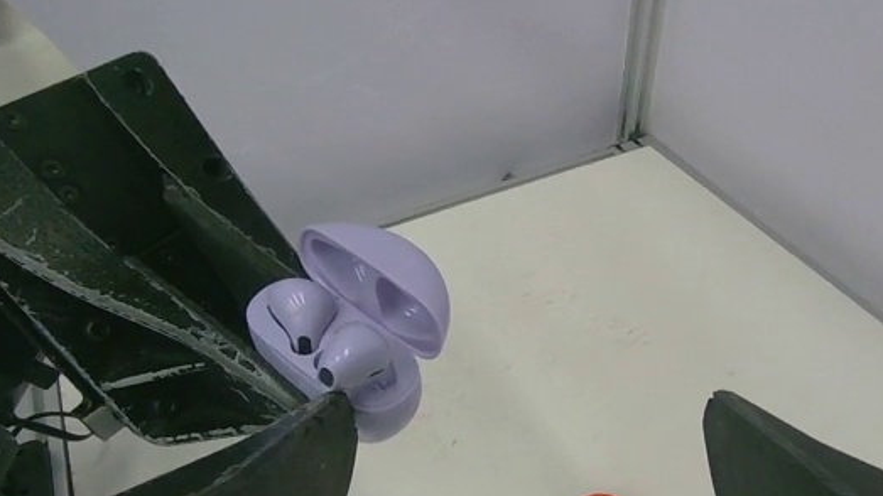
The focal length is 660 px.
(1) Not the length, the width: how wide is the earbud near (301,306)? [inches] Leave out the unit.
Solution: 0.5
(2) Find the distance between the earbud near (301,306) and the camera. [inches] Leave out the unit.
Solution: 6.1
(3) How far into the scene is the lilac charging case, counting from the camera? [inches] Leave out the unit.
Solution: 6.2
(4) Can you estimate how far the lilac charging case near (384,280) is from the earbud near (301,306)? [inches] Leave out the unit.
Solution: 0.8
